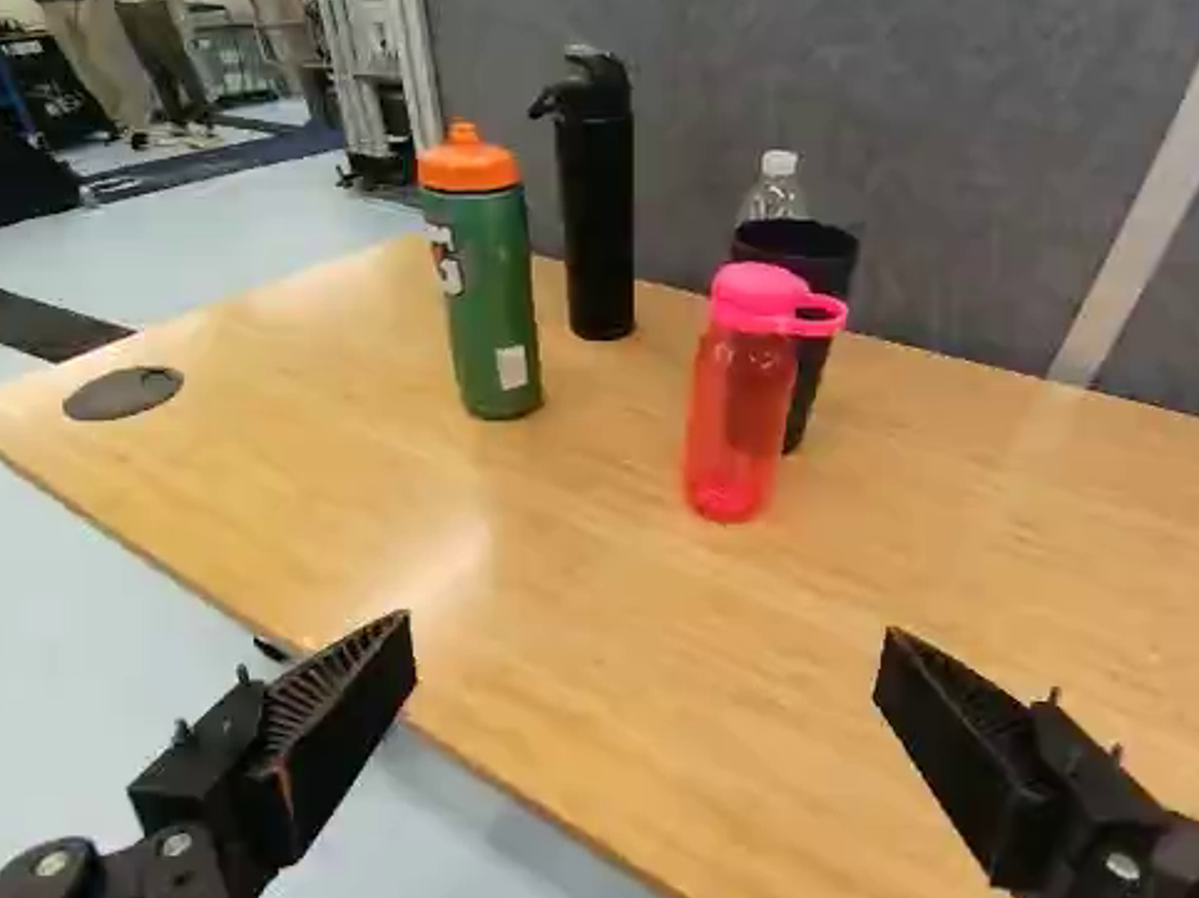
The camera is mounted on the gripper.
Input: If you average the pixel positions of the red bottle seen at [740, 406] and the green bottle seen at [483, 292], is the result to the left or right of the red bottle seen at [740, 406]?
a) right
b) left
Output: b
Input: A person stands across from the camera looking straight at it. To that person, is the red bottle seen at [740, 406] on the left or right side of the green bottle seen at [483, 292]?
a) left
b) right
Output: a
